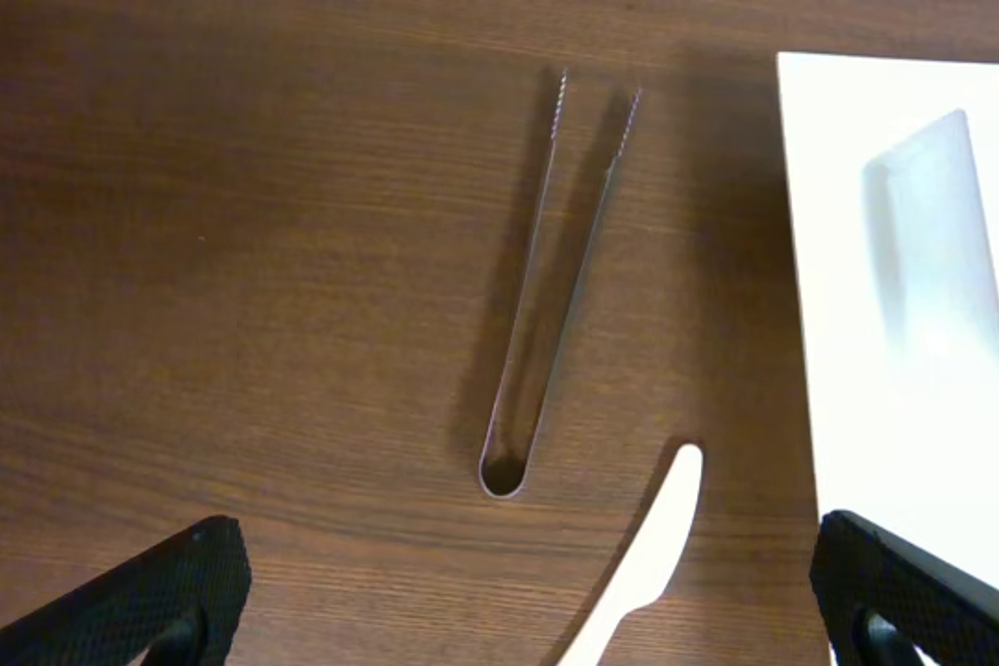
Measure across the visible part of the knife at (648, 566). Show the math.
Actual size ≈ 2.4 cm
Edges: (623, 553), (670, 579)
Apparent size = √((670 − 623)² + (579 − 553)²) = 54 px
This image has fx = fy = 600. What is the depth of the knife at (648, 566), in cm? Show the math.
Distance = focal length × actual size ÷ apparent size = 600 × 2.4 ÷ 54 = 26.7 cm
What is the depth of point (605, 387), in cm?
29.6
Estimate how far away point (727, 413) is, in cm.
29.5
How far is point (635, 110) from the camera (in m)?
0.337
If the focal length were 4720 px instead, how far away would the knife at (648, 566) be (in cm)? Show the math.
Distance = focal length × actual size ÷ apparent size = 4720 × 2.4 ÷ 54 = 209.8 cm
